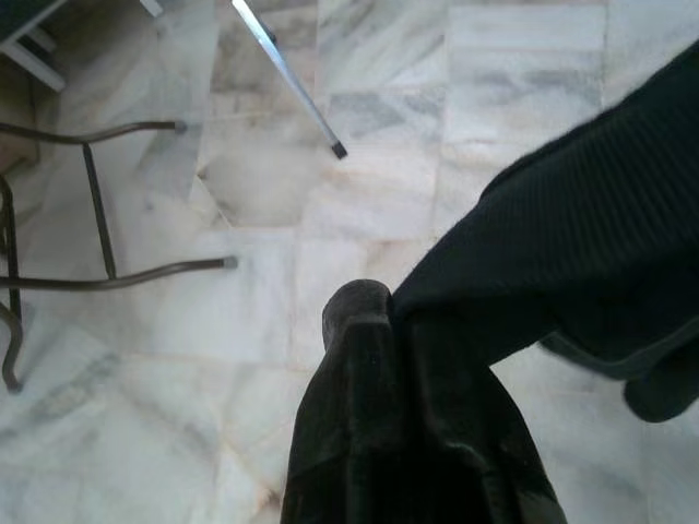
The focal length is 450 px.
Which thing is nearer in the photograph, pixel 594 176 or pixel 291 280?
pixel 594 176

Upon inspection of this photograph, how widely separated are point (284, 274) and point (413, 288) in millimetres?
819

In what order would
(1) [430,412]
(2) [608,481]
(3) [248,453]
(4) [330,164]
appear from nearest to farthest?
(1) [430,412], (2) [608,481], (3) [248,453], (4) [330,164]

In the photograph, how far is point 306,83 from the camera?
1.051 m

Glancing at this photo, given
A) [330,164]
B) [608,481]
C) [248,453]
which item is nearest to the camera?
[608,481]

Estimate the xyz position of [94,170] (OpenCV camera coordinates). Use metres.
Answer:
(-0.569, -0.205, 0.971)

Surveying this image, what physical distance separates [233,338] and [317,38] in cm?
75.9

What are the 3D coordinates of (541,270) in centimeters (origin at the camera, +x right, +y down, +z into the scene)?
(3.0, 0.1, 7.0)

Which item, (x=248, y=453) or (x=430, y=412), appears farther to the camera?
(x=248, y=453)

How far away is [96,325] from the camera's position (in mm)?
1005

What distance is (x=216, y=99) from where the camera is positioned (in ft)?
3.718

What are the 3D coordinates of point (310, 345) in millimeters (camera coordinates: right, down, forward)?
(-76, 153, 820)

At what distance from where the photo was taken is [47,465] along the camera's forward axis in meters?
0.927

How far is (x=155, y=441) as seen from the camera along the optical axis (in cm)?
86.1

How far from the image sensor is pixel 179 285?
3.158 ft

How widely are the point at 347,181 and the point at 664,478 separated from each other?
0.699 metres

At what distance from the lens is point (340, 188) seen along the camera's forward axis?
0.912 m

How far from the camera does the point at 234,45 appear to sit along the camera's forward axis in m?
1.191

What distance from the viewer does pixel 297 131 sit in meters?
1.003

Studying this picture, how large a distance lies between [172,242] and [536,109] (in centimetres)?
82.2

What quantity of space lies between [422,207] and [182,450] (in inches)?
25.51

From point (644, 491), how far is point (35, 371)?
1208mm

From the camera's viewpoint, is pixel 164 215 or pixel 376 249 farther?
pixel 164 215
